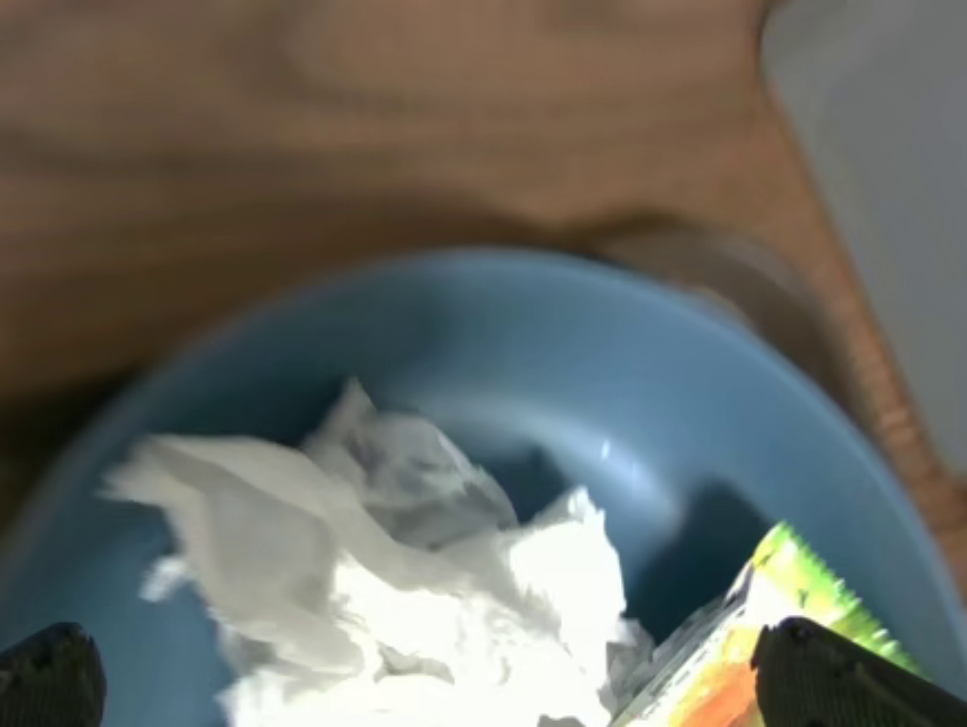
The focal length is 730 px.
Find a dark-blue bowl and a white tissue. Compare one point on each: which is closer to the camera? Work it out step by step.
Dark-blue bowl: at (589, 382), depth ~ 17.4 cm
White tissue: at (415, 634), depth ~ 14.0 cm
Comparison: 14.0 < 17.4
Closer to the camera: white tissue
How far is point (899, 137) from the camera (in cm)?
21.6
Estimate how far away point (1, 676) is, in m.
0.078
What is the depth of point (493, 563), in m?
0.157
